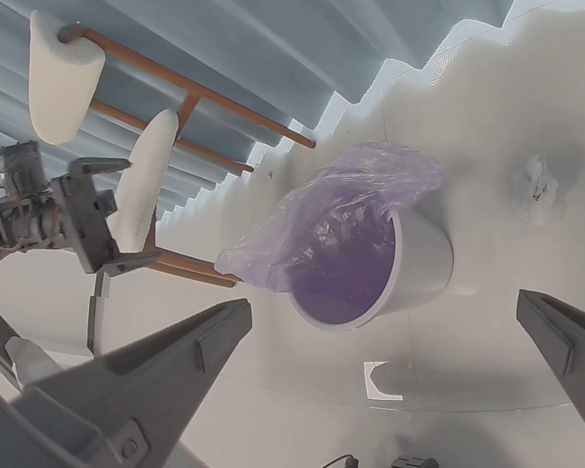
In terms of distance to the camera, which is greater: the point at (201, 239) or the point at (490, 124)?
That's the point at (201, 239).

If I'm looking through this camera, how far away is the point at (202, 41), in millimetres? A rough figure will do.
Looks like 623 mm.

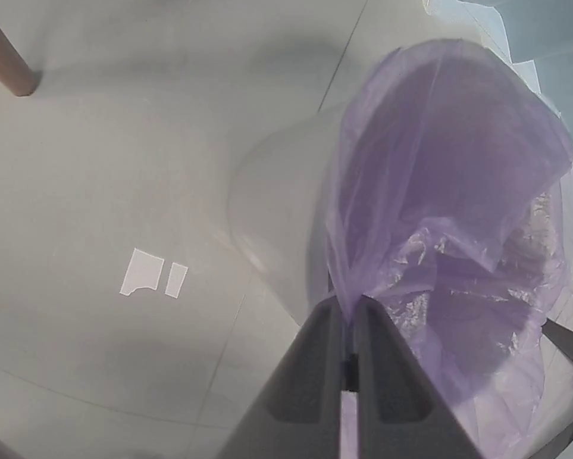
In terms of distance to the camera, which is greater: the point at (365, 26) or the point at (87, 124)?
That's the point at (365, 26).

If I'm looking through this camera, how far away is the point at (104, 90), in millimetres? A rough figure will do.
Looks like 275 mm.

